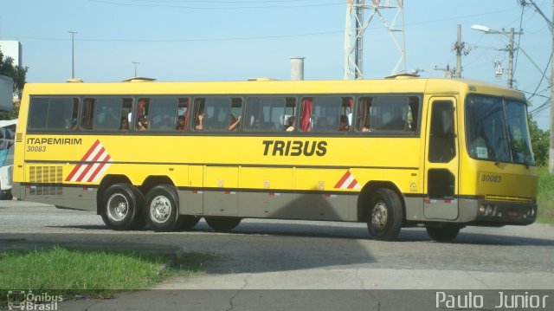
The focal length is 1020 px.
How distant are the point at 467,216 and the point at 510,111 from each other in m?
2.45

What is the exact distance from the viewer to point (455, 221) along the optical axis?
18844 millimetres

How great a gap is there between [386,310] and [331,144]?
987 cm

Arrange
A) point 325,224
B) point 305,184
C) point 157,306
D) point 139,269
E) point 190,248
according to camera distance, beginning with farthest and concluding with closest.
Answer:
point 325,224, point 305,184, point 190,248, point 139,269, point 157,306

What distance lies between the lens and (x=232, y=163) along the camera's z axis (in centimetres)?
2111

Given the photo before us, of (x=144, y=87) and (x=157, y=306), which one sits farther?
(x=144, y=87)

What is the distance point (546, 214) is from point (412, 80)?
1259 centimetres

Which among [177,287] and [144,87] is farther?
[144,87]

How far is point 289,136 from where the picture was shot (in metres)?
20.7

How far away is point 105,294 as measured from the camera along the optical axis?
11.5 meters

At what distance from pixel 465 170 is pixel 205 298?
860cm

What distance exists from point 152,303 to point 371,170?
9.50 metres

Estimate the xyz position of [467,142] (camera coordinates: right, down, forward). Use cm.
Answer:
(352, -24, 1888)

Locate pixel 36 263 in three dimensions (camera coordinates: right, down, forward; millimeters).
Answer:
(-3044, 1371, 12969)

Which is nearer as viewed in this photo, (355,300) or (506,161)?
(355,300)

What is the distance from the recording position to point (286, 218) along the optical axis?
2084cm

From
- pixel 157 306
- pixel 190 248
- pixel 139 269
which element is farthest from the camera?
pixel 190 248

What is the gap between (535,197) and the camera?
19.6 meters

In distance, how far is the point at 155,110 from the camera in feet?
72.6

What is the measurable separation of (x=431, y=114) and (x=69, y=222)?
380 inches

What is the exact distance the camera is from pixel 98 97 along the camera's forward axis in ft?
74.5

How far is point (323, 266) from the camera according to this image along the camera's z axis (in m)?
14.7

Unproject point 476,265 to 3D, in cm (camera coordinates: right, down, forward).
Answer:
(296, 163, 1516)
